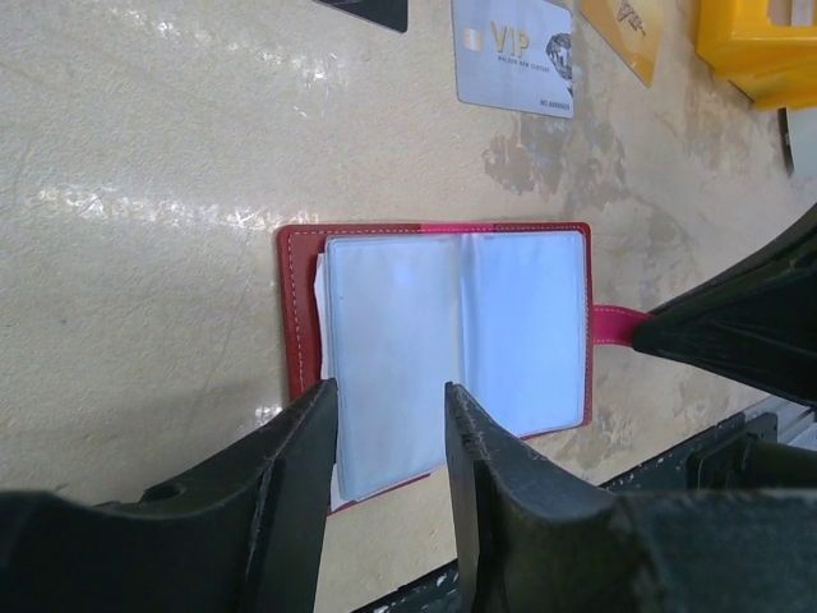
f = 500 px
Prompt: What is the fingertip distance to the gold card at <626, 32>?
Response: 27.1 cm from the fingertips.

